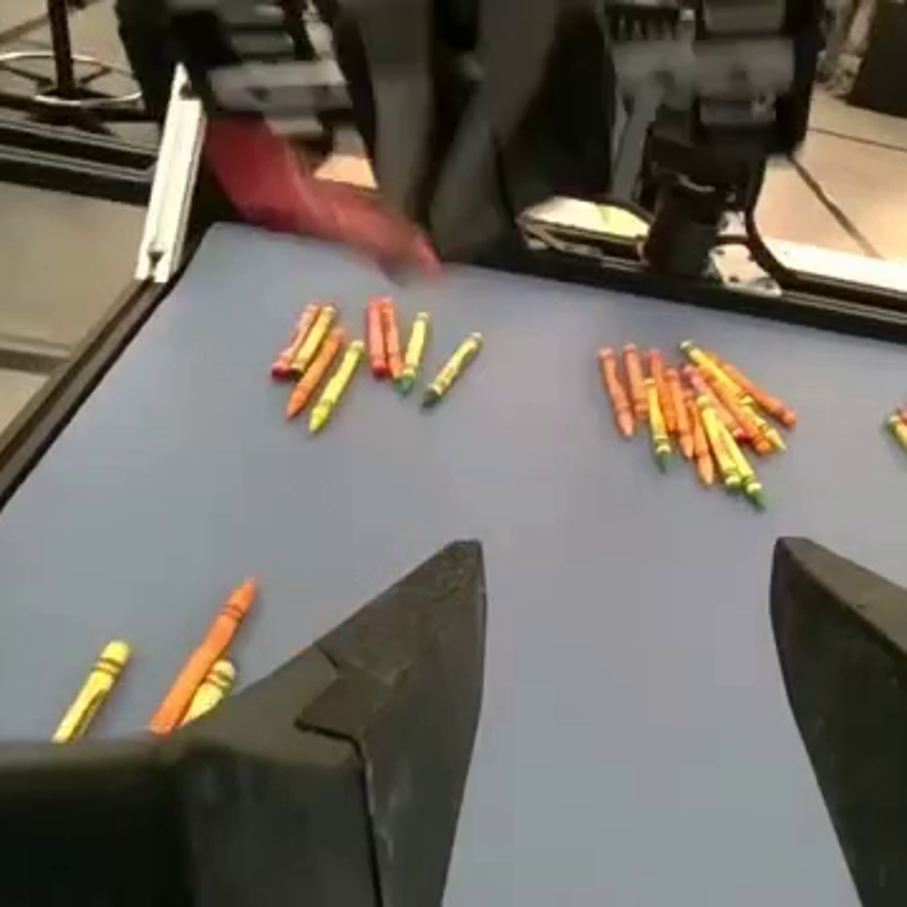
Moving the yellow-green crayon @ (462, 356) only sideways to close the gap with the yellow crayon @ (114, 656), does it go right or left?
Left.

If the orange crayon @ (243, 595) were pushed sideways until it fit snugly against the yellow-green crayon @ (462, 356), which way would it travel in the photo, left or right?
Right.

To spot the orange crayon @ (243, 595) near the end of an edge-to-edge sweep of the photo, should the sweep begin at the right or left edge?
Right.

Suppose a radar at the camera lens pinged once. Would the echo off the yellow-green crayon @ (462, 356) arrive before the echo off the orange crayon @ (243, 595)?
No.

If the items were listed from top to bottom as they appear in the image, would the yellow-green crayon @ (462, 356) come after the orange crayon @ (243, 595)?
No.

